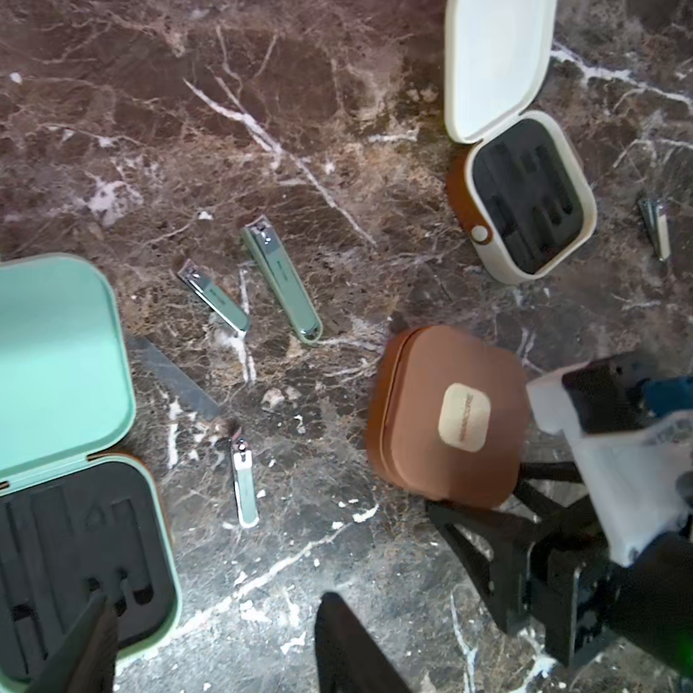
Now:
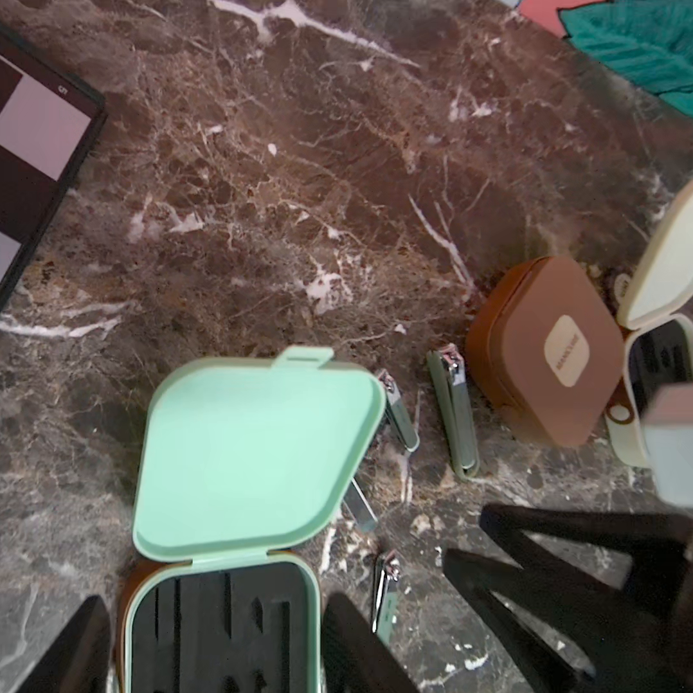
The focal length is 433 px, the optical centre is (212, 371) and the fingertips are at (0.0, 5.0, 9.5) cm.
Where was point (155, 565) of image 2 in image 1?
out of view
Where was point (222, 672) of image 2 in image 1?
[77, 575]
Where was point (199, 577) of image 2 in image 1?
[24, 496]
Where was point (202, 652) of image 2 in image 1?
[49, 561]
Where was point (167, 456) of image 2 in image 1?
out of view
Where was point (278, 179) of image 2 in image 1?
[30, 105]
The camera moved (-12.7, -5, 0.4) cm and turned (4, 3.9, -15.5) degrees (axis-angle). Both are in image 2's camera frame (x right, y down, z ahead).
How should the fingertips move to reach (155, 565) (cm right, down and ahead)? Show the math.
In image 1: out of view, so can't triangulate
Estimated depth ≈ 21.8 cm
Right of the camera ≈ -2.9 cm
Down from the camera ≈ 9.2 cm
From the fingertips = (right, down, depth) - fingertips = (-2.9, 9.2, 21.8) - (0.0, 5.0, 9.5) = (-2.9, 4.2, 12.3) cm
Is that point where the fingertips would close? no
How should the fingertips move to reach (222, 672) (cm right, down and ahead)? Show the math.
In image 1: (77, 575)
Lens distortion: small
Without the rotation = (77, 575) rotated by (-4, -3.9, 15.5) degrees = (-19, 568)
Shift in x = -19 - 222 = -241 px
Pixels from centre = -19 - 212 = -231 px
Depth = (focal length * move right - pixels from centre * move ahead) / shift = (433 * (-12.7) - (-231) * 0.4) / (-241) = (-5499.1 - (-92.4)) / (-241) = -5406.7 / (-241) = 22.4 cm
Right of the camera ≈ 0.5 cm
Down from the camera ≈ 14.6 cm
From the fingertips = (right, down, depth) - fingertips = (0.5, 14.6, 22.4) - (0.0, 5.0, 9.5) = (0.5, 9.6, 12.9) cm
Is that point where the fingertips would close? no
